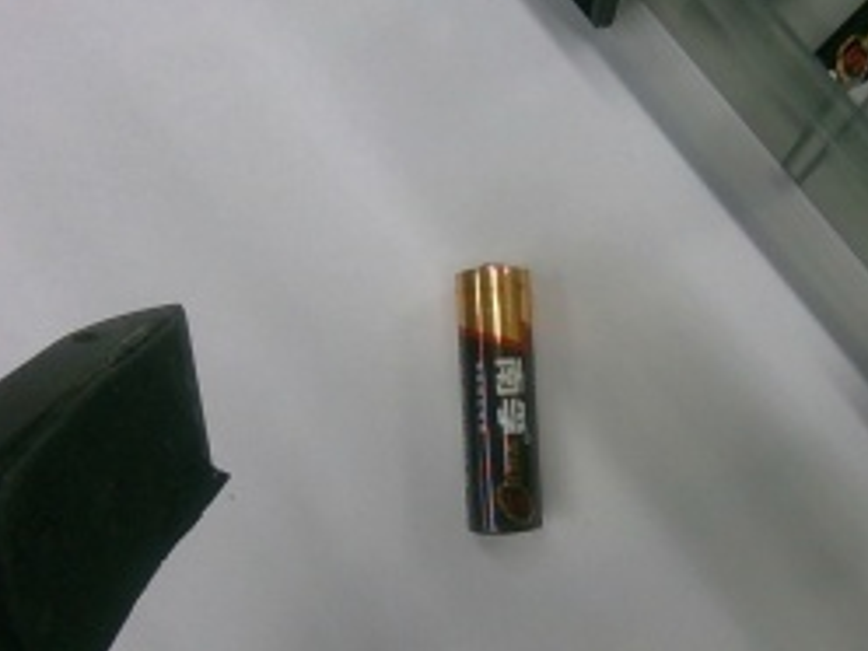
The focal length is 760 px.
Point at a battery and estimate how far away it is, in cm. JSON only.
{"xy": [498, 397], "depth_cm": 13.9}
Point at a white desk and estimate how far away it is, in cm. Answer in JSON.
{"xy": [134, 131], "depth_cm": 16.4}
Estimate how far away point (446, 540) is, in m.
0.152
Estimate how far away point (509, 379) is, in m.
0.140
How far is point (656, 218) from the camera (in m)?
0.151
